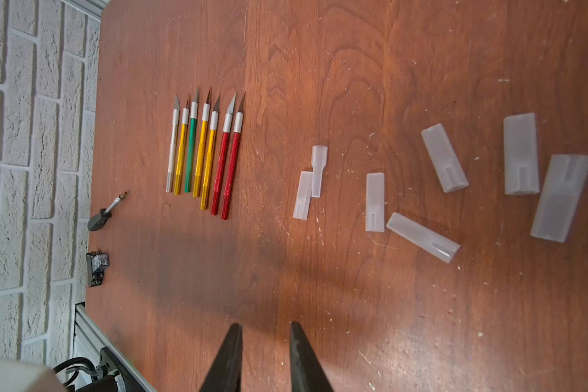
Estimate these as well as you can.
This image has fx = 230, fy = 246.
Query: Measured only along the gripper's pointing direction, how far away from the fingertips is the translucent protective cap near (424,237)? Reply in plain English.
Result: The approach-axis offset between the TCP and the translucent protective cap near (424,237) is 6.4 centimeters.
Query: Based on this wrist cam shot, is the translucent protective cap near (424,237) left of where the TCP is now? True or false?
Result: false
